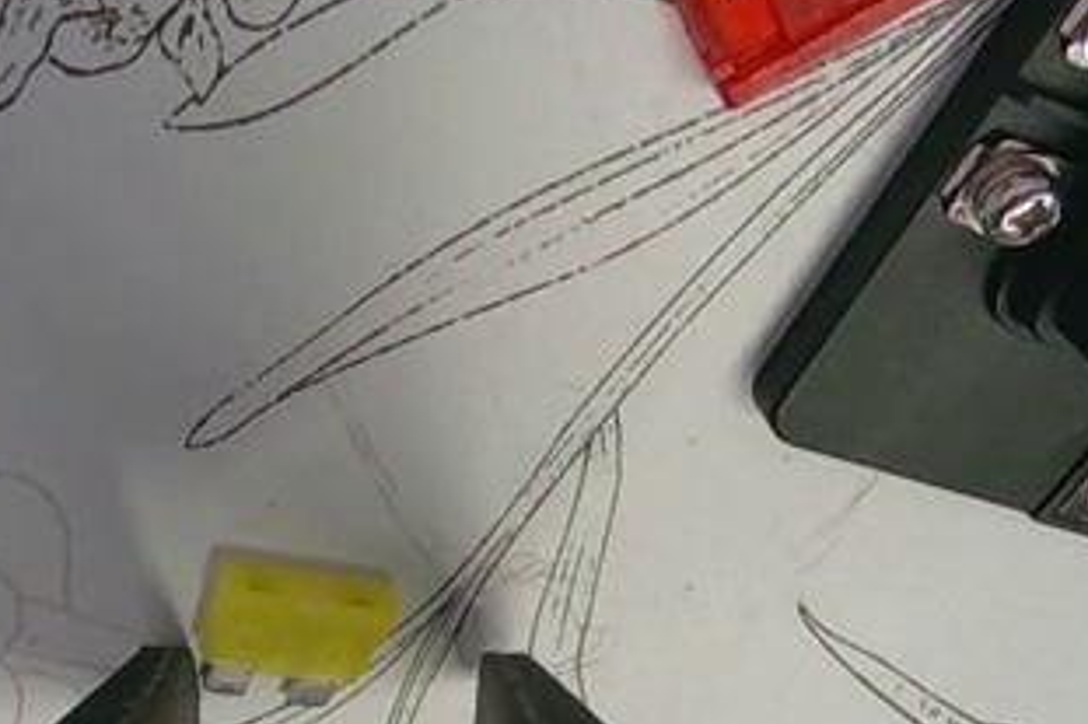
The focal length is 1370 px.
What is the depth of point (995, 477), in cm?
13.9
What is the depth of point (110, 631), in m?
0.147
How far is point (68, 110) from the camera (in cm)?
10.9
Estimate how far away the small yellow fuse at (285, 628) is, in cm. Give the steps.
Physical span ≈ 1.9 cm
Endpoints: (201, 617), (381, 642)
Apparent span = sqrt((381 - 201)^2 + (642 - 617)^2) = 182 px
Distance from the camera = focal length * physical span / apparent span = 1370 * 1.9 / 182 = 14.3 cm
